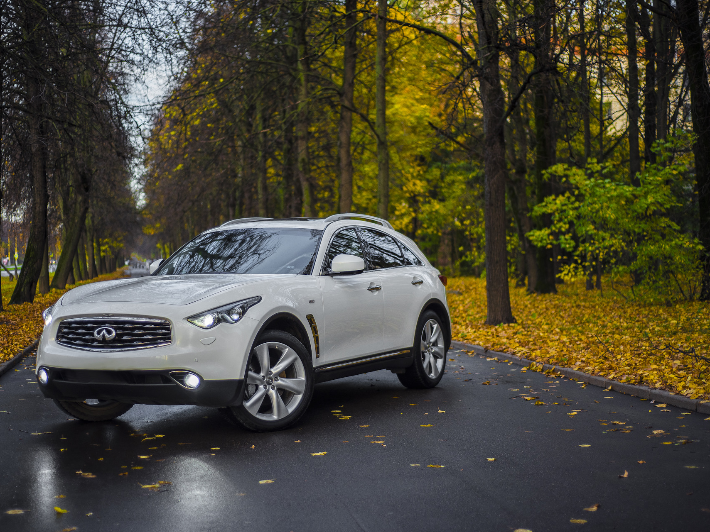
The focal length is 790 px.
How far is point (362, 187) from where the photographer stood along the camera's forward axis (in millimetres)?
33293

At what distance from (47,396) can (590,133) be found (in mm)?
22822

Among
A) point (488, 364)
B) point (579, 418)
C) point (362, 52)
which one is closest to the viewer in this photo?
point (579, 418)

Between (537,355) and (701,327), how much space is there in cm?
374

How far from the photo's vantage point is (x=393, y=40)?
26263mm

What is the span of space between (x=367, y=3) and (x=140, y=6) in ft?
18.5

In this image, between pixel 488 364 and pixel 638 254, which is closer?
pixel 488 364

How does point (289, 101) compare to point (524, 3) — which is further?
point (289, 101)

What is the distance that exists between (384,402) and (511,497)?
11.2 feet

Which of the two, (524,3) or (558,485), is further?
(524,3)

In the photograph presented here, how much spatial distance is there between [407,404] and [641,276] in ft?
42.9

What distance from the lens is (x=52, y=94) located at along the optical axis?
15.3 meters

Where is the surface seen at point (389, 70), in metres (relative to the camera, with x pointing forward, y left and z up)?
(28.48, -1.26, 7.08)

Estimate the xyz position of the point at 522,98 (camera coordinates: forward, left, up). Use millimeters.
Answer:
(24414, -5158, 5166)

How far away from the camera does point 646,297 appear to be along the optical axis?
18.7 meters

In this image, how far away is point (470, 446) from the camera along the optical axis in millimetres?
6041

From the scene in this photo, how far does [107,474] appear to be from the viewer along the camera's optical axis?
517 cm

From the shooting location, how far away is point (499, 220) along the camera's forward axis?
619 inches

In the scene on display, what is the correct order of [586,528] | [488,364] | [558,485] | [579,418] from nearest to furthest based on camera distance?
1. [586,528]
2. [558,485]
3. [579,418]
4. [488,364]

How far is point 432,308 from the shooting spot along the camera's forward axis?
29.9 ft

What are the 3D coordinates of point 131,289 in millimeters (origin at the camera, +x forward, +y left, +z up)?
(6451, 1842, -197)

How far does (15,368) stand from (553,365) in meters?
7.53

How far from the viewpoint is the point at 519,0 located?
13.6m
